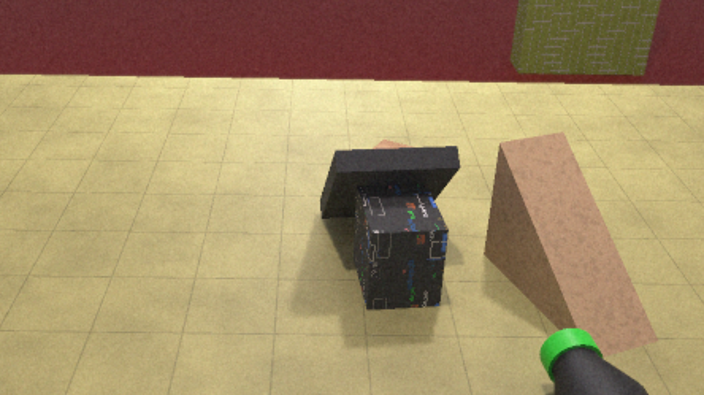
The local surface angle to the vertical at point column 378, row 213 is 90°.
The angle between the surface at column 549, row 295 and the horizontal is 90°.
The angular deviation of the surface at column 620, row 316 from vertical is 53°.
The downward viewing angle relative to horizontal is 30°.
